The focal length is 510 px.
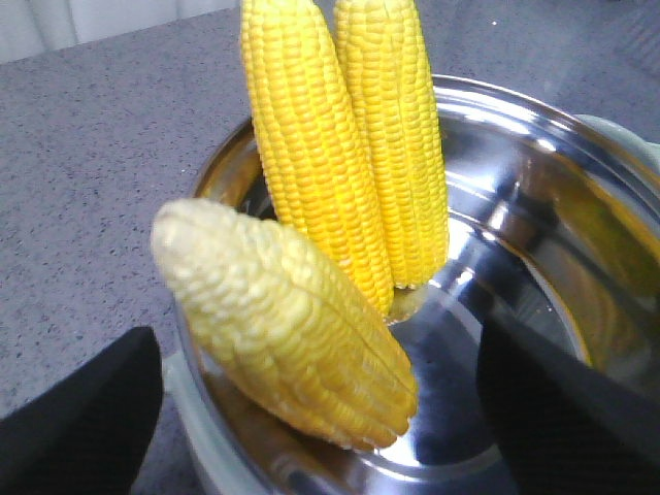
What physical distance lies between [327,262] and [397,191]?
0.118 m

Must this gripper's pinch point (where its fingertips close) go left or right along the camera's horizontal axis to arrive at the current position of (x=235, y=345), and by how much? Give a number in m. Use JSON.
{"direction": "left", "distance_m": 0.021}

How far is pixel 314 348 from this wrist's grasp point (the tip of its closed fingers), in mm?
24

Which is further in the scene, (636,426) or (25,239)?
(25,239)

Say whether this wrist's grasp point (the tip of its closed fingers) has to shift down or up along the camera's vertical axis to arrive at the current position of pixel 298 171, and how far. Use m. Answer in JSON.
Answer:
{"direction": "up", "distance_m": 0.054}

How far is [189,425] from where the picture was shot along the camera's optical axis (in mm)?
173

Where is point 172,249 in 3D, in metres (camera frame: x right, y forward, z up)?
(-0.033, 0.114, -0.005)

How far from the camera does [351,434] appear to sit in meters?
0.190

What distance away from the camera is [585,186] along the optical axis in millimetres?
274

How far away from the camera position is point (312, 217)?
22.8cm

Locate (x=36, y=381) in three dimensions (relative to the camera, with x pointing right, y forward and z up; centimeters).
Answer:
(-16.3, 29.8, -9.0)

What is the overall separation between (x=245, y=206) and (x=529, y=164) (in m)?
0.162

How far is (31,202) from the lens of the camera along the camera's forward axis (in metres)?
0.380

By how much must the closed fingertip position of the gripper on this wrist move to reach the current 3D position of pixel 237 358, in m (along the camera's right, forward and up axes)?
(-0.021, 0.013, -0.004)

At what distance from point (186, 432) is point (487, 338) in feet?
0.354

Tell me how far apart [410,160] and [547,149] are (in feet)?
0.279

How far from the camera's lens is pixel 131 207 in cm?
38.6

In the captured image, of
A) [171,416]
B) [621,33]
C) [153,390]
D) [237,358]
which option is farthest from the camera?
[621,33]

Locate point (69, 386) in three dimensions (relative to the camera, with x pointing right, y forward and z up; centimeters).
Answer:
(-4.3, 9.0, -2.8)

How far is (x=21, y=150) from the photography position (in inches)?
16.22

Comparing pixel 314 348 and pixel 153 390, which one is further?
pixel 314 348

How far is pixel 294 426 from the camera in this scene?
0.580 feet

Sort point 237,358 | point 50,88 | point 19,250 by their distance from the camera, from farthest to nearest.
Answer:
point 50,88
point 19,250
point 237,358

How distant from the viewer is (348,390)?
17.1cm

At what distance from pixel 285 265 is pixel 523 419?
0.064m

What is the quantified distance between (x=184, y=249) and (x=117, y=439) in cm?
4.0

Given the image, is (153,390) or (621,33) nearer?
(153,390)
